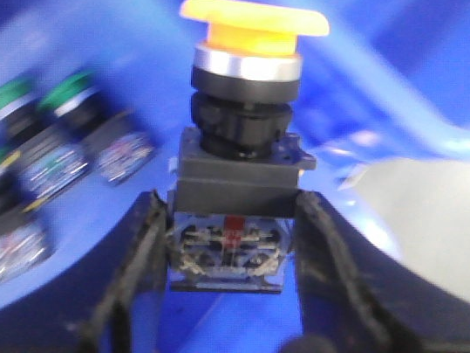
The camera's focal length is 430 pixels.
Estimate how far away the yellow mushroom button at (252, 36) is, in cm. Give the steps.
Actual span ~ 1.2 cm
Edges: (250, 54), (257, 3)
Span in the image = sqrt((257 - 250)**2 + (54 - 3)**2) = 51 px
Depth = focal length * actual span / span in the image = 430 * 1.2 / 51 = 10.1 cm
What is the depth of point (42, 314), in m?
0.061
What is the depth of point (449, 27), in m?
0.399
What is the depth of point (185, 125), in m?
0.231
